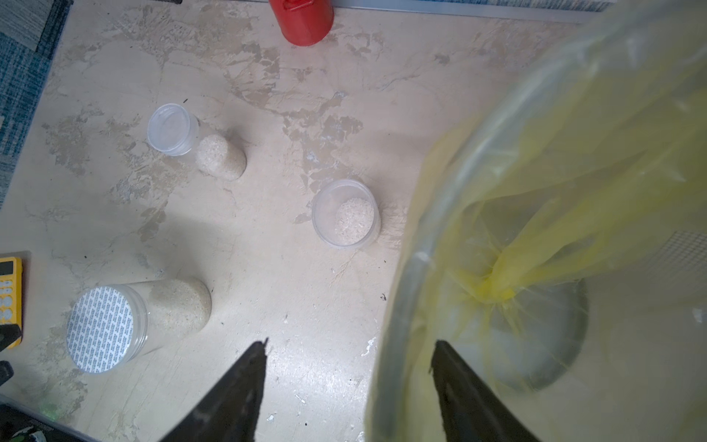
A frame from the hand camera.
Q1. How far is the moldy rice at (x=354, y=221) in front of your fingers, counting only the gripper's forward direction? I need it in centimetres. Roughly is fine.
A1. 16 centimetres

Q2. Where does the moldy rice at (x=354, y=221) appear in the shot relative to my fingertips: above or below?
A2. above

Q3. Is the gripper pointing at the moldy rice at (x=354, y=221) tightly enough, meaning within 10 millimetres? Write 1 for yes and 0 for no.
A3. 0

